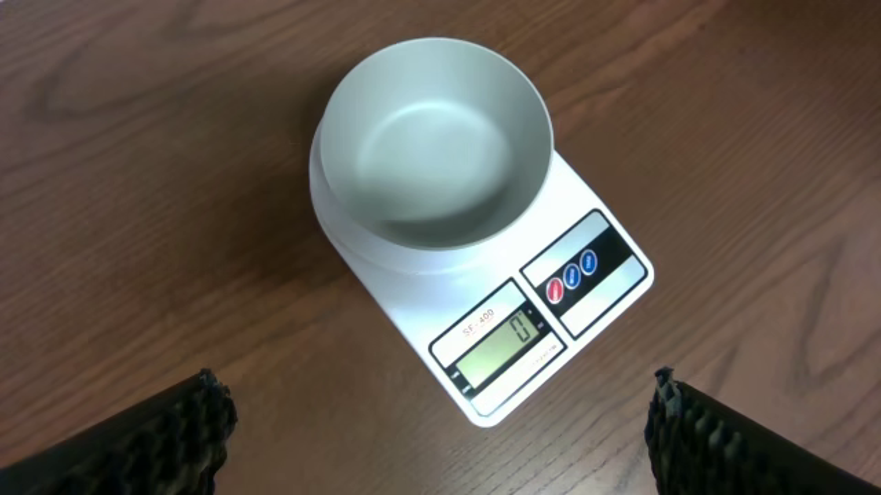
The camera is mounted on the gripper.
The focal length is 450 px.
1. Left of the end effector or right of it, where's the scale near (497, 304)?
right
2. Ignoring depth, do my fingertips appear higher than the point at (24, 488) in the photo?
Yes.
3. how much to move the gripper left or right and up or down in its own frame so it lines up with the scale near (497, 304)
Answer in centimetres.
Move the gripper 3 centimetres right and 8 centimetres down.
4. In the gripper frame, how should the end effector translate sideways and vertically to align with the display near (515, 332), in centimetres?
Move 4 centimetres right and 9 centimetres down.
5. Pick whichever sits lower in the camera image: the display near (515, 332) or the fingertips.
The fingertips are lower in the camera image.
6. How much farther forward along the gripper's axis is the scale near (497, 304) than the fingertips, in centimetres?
Roughly 16 centimetres ahead of the tips.
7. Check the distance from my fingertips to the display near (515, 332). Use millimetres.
About 182 millimetres straight-line.
